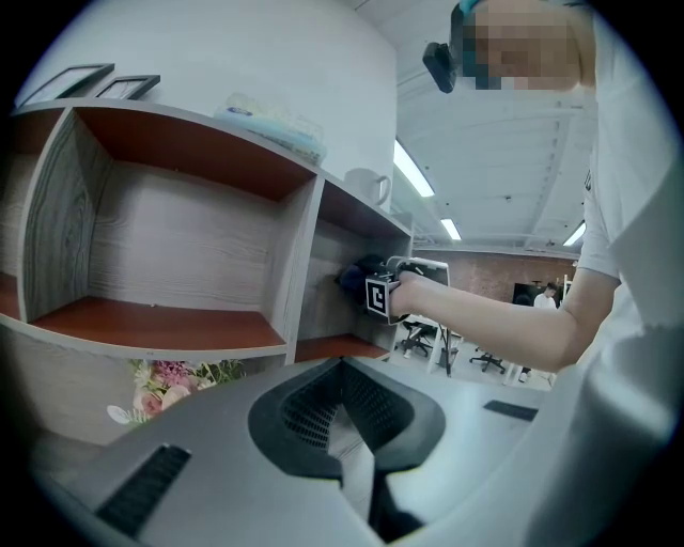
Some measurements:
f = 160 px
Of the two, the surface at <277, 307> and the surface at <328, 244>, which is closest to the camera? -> The surface at <277, 307>, it seems.
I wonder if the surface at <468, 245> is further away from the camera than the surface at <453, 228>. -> yes
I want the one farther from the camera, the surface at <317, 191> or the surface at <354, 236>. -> The surface at <354, 236> sits farther back.
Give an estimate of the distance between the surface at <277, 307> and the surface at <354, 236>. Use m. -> Around 0.270 m.
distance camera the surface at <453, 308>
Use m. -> The camera is 0.175 m from the surface at <453, 308>.
